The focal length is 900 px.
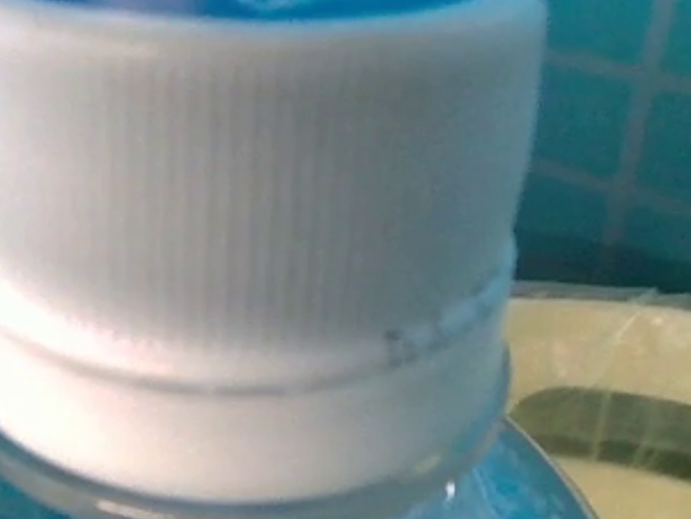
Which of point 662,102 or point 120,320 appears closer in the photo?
point 120,320

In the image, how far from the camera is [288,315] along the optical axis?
0.060m

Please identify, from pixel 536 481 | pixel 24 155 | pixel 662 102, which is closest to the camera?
pixel 24 155

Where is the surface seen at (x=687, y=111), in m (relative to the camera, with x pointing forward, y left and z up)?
(0.239, -0.085, 0.037)

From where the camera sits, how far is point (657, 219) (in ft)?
0.853

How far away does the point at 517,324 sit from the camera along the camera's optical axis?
0.726 feet

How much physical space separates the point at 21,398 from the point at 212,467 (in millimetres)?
15

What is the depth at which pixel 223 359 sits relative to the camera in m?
0.061

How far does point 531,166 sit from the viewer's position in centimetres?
27.2

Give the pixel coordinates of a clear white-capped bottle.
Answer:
[230,226]

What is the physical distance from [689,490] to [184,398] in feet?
0.668

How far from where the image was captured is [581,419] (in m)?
0.229

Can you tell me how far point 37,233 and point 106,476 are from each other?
18 millimetres

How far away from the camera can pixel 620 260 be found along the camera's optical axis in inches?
10.78

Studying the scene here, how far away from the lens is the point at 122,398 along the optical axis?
0.062 metres

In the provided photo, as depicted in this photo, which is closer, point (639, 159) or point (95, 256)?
point (95, 256)

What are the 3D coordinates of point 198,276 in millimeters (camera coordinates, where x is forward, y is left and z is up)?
(58, 10, -1)
